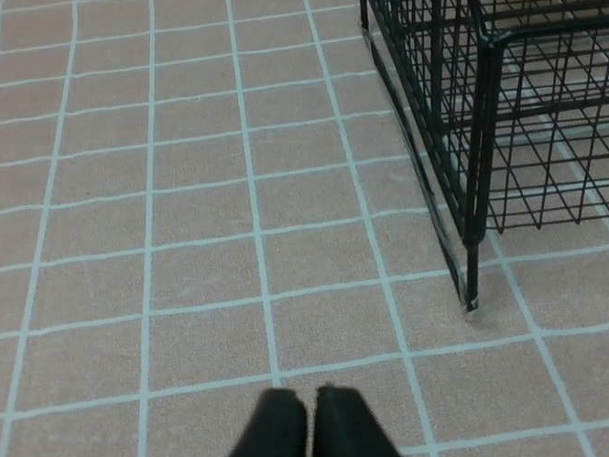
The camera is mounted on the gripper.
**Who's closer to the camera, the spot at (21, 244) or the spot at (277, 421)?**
spot at (277, 421)

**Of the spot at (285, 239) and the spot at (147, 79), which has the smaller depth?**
spot at (285, 239)

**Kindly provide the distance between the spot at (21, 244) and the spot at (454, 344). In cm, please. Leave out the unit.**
19.7

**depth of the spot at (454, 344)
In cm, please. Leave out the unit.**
31.0

